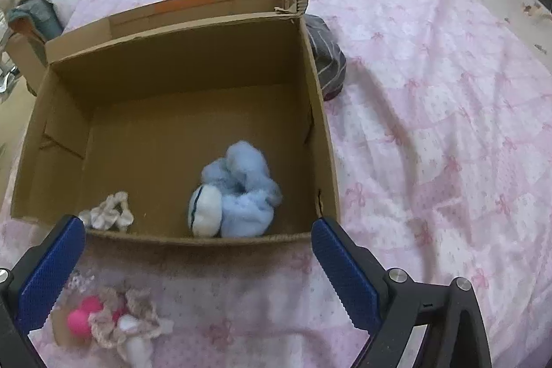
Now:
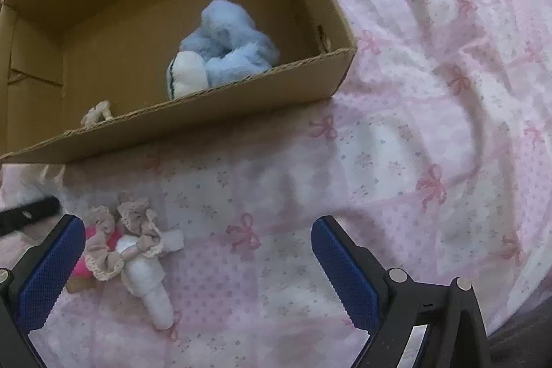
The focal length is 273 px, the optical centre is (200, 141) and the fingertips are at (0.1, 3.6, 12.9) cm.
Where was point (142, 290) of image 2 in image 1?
[135, 360]
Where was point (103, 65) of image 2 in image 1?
[128, 156]
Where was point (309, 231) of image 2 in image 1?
[274, 338]
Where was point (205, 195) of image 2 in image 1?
[198, 298]
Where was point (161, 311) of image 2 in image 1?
out of view
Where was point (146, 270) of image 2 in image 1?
[141, 346]
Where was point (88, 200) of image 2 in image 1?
[95, 272]
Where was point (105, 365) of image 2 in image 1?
out of view
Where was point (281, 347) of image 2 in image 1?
out of view
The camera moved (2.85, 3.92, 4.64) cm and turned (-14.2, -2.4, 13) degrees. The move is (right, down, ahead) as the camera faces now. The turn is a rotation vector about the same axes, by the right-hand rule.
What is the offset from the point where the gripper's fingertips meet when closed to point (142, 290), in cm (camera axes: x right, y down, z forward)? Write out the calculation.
Match in image 1: (135, 360)
Lens distortion: large, but it mostly cancels out here
With the camera's turn undone = (135, 360) rotated by (14.2, 2.4, -13) degrees = (192, 271)
Disparity in x = 192 - 142 = 50 px
Pixels from centre = 192 - 200 = -8 px
Depth = (focal length * move right - pixels from centre * move ahead) / disparity = (273 * 2.85 - (-8) * 4.64) / 50 = (778.05 - (-37.12)) / 50 = 815.17 / 50 = 16.3 cm
Right of the camera ~ -3.9 cm
Down from the camera ~ 10.2 cm
From the fingertips = (right, down, depth) - fingertips = (-3.9, 10.2, 16.3) - (0.1, 3.6, 12.9) = (-4.0, 6.6, 3.4) cm
Between the fingers? no
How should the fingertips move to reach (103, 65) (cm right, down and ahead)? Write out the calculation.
Match in image 1: (128, 156)
Lens distortion: too large to triangulate
Depth ~ 27.8 cm
Right of the camera ~ -10.6 cm
Down from the camera ~ -8.3 cm
From the fingertips = (right, down, depth) - fingertips = (-10.6, -8.3, 27.8) - (0.1, 3.6, 12.9) = (-10.7, -11.9, 14.9) cm
Between the fingers? no
